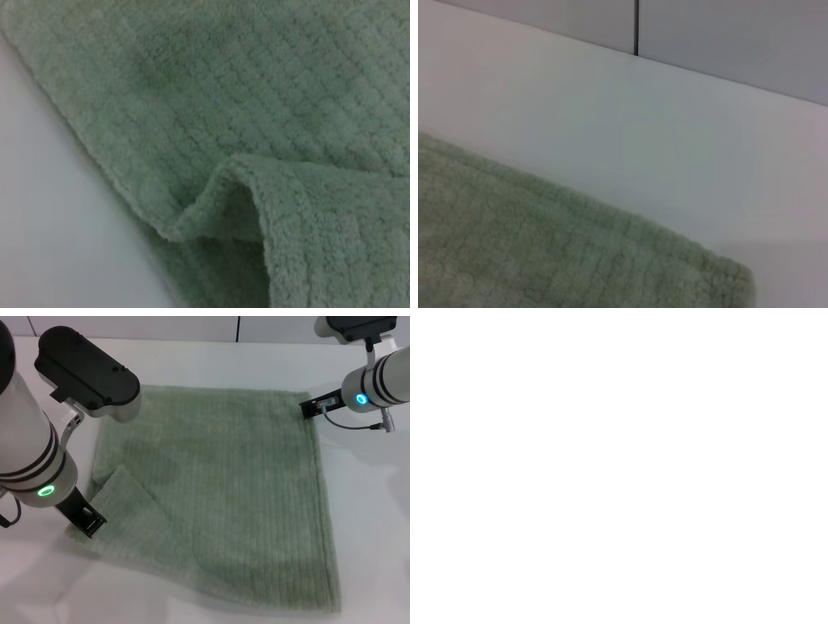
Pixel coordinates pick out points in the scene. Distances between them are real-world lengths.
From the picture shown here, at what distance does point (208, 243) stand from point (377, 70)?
4.20 inches

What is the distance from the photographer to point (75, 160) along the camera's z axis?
0.253m

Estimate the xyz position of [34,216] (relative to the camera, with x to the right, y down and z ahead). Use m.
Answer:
(-0.078, 0.029, 0.252)

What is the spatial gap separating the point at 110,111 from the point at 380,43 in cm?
12.3

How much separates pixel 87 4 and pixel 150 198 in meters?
0.093

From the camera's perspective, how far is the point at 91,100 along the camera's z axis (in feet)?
0.821

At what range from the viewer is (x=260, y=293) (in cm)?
24.5

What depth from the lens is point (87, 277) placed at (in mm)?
247

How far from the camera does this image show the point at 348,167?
24.0 centimetres

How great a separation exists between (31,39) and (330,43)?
135 millimetres

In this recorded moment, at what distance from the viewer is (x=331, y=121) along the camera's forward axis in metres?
0.245

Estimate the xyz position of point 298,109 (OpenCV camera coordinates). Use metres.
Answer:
(0.041, -0.020, 0.248)

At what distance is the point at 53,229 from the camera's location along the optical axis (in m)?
0.250

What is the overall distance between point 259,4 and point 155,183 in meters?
0.092

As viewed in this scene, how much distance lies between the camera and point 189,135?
0.247 meters

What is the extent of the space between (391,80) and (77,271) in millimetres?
163

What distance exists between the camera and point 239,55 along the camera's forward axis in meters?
0.252

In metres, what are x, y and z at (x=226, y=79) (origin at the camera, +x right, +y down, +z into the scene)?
(0.010, -0.034, 0.252)
